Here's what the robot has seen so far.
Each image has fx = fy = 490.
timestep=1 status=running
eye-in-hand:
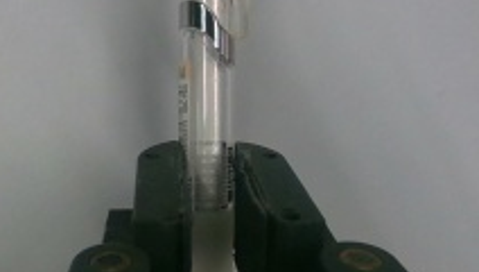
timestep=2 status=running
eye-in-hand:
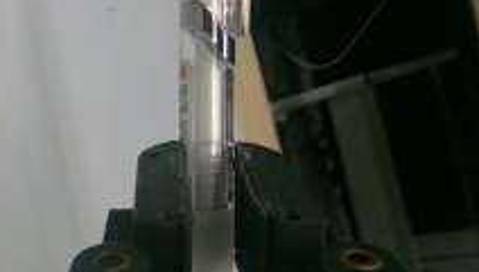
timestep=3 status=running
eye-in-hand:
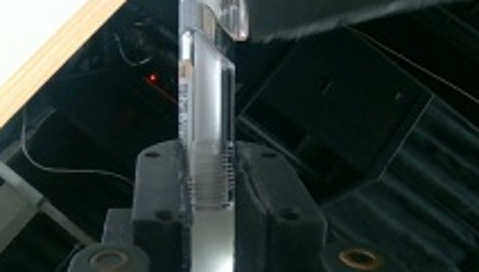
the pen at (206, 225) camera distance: 3.4 inches
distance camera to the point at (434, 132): 81.4 inches
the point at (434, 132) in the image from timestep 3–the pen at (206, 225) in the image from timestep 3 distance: 83.5 inches
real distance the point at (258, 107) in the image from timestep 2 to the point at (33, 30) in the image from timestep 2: 9.6 inches
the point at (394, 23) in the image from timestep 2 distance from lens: 58.3 inches
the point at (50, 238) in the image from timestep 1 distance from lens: 4.5 inches
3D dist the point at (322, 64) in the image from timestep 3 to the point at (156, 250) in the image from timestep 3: 55.3 inches
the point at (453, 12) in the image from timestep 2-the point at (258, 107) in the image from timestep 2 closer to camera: the point at (258, 107) in the image from timestep 2
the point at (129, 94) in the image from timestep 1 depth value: 4.8 inches
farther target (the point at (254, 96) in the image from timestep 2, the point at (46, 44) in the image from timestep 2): the point at (254, 96) in the image from timestep 2
